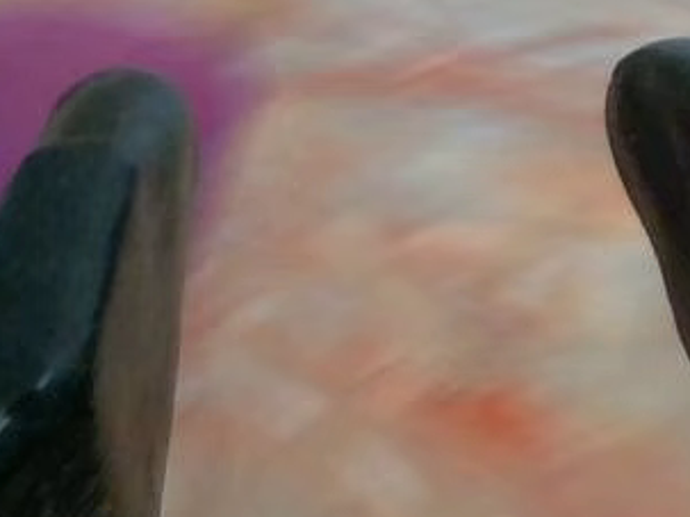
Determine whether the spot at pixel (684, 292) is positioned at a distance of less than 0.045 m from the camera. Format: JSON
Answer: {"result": false}
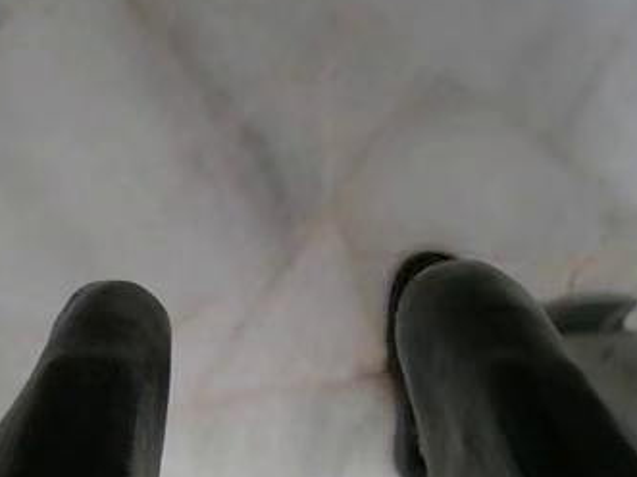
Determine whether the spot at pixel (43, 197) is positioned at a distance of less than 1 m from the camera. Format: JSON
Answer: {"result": true}
